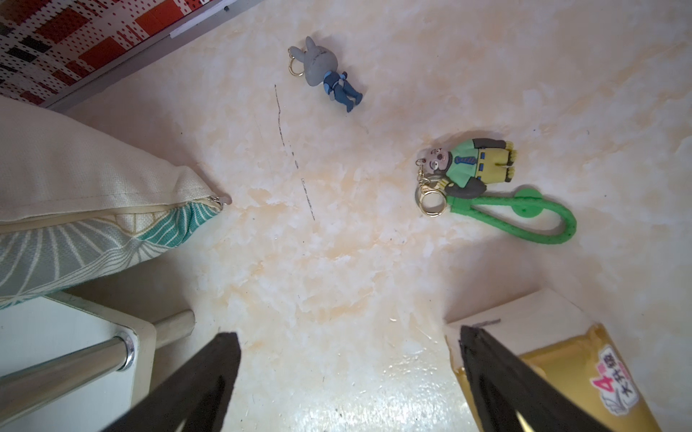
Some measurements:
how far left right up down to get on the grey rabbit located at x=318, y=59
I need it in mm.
left 30, up 106

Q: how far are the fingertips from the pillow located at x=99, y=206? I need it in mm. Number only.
229

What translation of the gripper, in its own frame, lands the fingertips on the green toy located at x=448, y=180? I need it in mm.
right 82, up 19, forward 132

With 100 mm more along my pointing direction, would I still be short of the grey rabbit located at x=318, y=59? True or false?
True.

